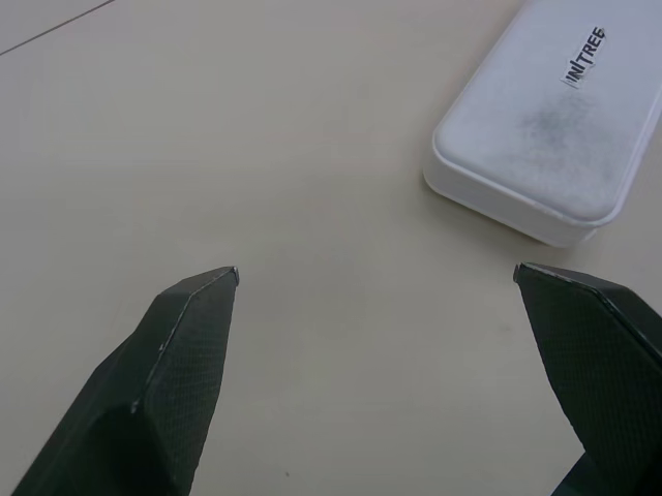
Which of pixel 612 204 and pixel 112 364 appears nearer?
pixel 112 364

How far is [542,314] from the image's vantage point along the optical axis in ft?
0.295

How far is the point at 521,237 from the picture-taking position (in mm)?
184

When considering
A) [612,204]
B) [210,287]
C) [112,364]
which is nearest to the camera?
[112,364]

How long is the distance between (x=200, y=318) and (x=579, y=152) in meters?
0.161

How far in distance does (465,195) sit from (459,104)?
0.131 feet

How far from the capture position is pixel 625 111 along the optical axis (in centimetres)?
17.0

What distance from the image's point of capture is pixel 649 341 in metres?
0.061

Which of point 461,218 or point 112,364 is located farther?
point 461,218

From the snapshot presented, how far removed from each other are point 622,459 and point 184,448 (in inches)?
2.76

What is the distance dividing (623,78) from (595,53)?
1.7 centimetres

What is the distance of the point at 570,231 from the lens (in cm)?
16.1

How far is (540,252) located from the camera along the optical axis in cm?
18.2

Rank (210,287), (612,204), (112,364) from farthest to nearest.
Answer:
(612,204) → (210,287) → (112,364)

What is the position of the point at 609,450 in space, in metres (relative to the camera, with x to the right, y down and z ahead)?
(0.047, 0.033, 0.067)

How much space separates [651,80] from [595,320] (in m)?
0.166

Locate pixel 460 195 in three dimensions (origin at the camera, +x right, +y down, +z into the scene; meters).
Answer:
(0.058, -0.024, 0.179)

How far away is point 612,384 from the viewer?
0.066m

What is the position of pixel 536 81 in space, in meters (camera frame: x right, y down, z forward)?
(0.091, -0.074, 0.178)

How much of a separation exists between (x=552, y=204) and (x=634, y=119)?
0.056m

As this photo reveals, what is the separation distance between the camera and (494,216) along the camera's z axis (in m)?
0.178

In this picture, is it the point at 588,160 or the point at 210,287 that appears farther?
the point at 588,160

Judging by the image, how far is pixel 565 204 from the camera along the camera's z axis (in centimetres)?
15.6
